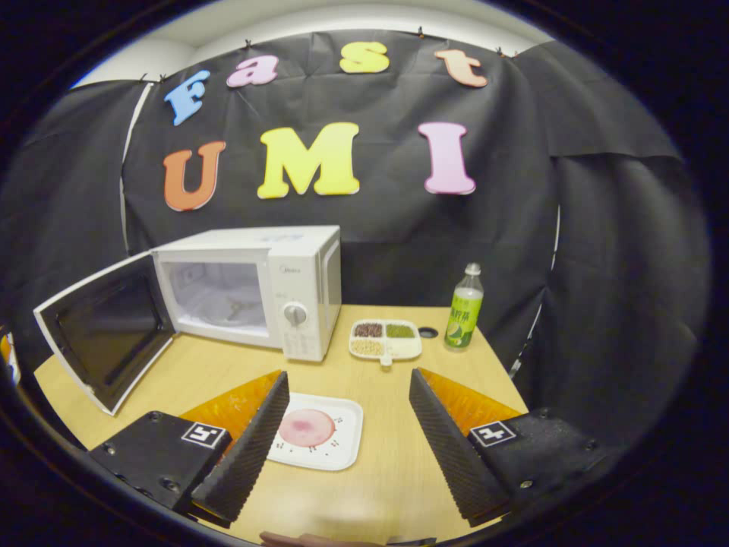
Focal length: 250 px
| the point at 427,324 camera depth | 62 cm |
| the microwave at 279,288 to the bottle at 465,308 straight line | 35 cm |
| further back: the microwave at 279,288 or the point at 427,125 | the point at 427,125 |
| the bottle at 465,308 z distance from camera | 45 cm |
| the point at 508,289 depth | 76 cm |
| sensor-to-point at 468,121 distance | 60 cm |
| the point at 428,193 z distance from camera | 69 cm |
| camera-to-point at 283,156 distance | 68 cm |
